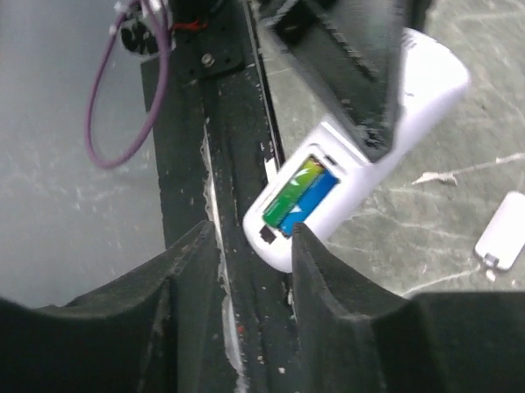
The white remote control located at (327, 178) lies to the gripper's right.
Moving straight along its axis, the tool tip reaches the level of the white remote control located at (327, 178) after 42 mm.
